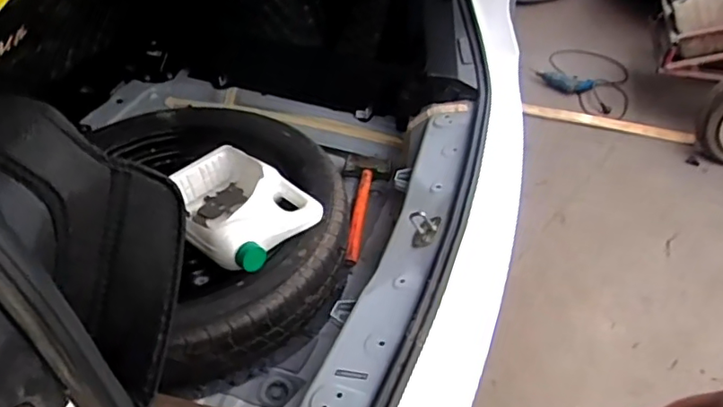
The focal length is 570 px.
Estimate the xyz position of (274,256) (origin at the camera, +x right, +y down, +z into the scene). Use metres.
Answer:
(-0.153, 0.094, 1.004)

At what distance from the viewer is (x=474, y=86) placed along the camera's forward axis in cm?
129.1

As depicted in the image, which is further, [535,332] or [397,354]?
[535,332]

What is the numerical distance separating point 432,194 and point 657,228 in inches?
57.31

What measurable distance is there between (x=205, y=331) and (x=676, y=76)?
8.156 ft

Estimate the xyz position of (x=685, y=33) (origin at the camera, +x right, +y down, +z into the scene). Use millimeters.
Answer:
(1358, -712, 2378)

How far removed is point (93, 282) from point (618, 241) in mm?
1923

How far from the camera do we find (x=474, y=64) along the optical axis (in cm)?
130.4

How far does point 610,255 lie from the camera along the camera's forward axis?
202.9 centimetres

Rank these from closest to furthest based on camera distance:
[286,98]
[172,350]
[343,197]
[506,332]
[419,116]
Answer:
[172,350], [343,197], [419,116], [286,98], [506,332]

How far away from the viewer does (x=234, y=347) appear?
3.034 ft

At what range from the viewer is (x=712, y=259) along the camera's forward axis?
6.610 ft

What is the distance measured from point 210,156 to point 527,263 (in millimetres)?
1195

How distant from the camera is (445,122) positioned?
1243mm

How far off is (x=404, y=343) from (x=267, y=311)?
0.258 meters

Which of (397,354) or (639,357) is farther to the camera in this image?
(639,357)

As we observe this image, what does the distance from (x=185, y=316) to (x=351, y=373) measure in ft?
0.930

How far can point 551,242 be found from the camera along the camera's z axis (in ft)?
6.692

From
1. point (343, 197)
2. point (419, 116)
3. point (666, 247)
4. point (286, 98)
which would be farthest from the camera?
point (666, 247)

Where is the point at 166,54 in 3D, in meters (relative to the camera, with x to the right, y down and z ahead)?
(-0.540, -0.414, 1.574)

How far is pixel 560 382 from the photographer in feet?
5.267

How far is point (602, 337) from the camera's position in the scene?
1.759 meters

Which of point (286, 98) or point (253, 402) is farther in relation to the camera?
point (286, 98)
